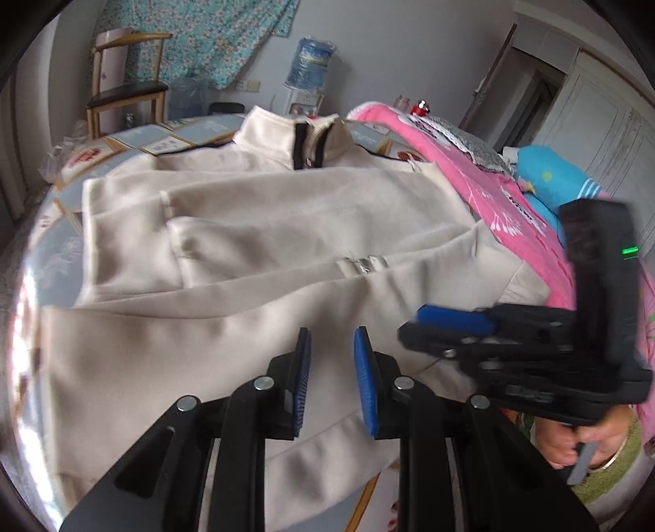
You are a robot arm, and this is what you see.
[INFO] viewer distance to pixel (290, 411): 6.9 cm
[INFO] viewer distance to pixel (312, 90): 137.3 cm
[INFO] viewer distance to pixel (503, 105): 198.5 cm
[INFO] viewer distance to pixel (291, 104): 139.7 cm
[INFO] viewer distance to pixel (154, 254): 14.1 cm
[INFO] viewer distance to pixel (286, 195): 23.4 cm
